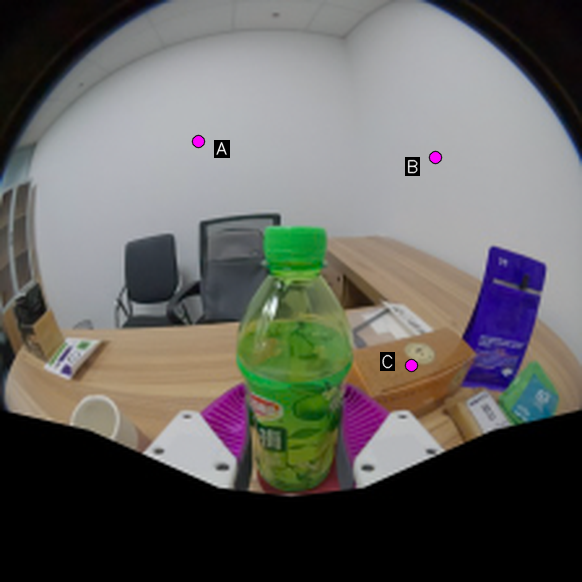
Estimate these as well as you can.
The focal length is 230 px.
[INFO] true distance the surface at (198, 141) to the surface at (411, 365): 1.556 m
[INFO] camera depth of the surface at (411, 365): 0.186 m
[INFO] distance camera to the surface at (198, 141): 1.124 m
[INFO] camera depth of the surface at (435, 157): 0.702 m
